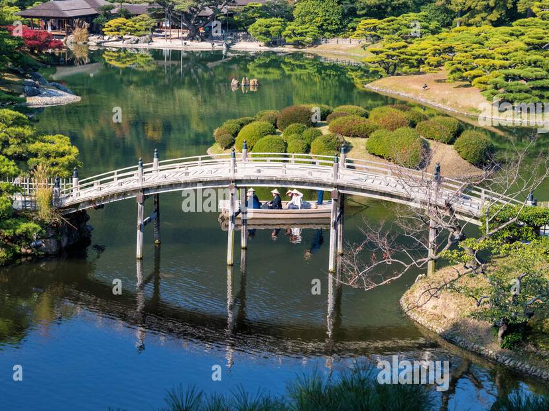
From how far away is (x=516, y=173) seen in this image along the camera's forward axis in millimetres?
31359

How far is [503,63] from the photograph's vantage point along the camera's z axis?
203 ft

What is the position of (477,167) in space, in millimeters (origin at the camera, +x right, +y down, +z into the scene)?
(9684, -1827, 45678)

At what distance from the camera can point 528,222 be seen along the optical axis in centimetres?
2937

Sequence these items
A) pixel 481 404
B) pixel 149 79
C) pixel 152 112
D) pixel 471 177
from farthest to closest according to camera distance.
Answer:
1. pixel 149 79
2. pixel 152 112
3. pixel 471 177
4. pixel 481 404

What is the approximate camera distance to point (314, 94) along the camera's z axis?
67798 millimetres

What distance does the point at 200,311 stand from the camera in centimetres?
2927

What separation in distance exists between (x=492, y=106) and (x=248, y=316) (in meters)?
37.7

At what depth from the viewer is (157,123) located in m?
58.4

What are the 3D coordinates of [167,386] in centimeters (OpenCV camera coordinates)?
(-274, 463, 2385)

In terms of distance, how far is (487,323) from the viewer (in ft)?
88.5

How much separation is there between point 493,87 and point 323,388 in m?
53.3

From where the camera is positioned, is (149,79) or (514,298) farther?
(149,79)

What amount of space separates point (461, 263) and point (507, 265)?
3.45 m

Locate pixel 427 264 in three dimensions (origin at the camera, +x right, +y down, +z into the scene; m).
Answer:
(5.01, 1.94, 31.10)

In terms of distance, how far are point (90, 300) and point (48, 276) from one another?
8.24ft

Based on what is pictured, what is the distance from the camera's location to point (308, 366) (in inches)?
1006

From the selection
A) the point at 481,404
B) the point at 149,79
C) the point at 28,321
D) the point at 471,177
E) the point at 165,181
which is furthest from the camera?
the point at 149,79

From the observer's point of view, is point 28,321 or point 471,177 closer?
point 28,321

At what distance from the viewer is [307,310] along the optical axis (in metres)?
29.3

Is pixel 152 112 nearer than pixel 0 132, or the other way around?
pixel 0 132

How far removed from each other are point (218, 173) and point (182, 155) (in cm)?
1563

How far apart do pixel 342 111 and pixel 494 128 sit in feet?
41.1
